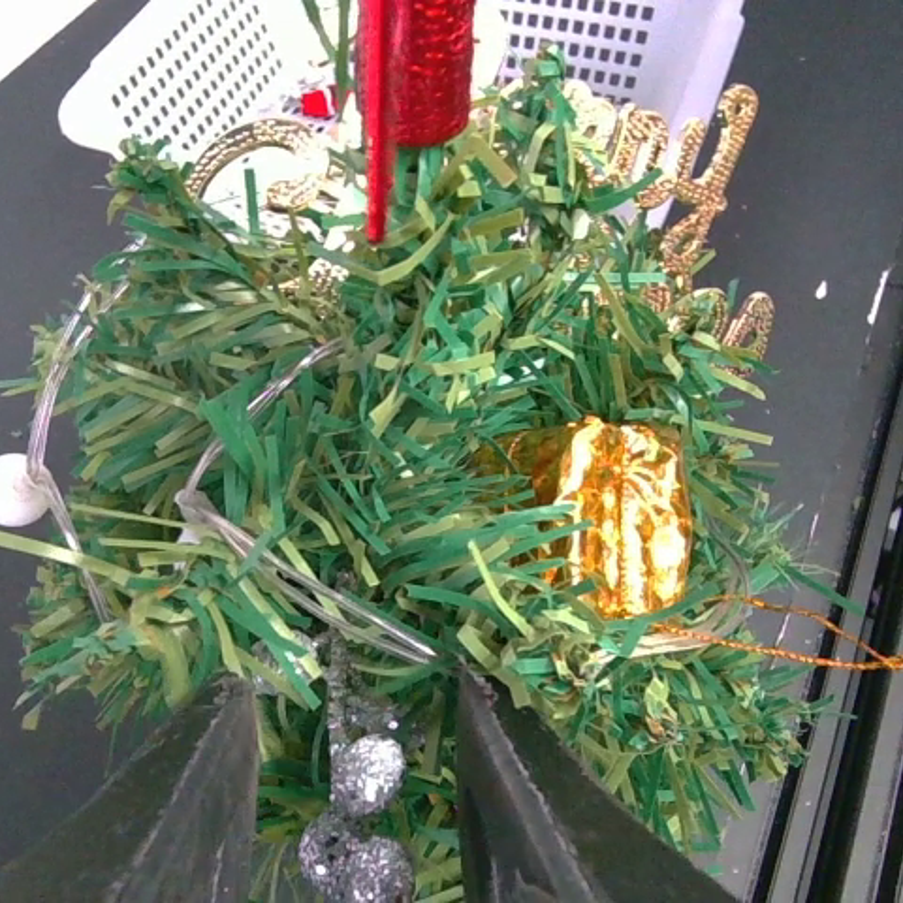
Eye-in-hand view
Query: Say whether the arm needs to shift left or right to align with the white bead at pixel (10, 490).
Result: left
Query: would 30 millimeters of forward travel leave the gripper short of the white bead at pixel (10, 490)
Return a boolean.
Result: true
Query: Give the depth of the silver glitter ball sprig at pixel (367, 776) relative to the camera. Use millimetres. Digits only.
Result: 94
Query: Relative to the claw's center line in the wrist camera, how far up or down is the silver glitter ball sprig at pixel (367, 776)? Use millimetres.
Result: 6 down
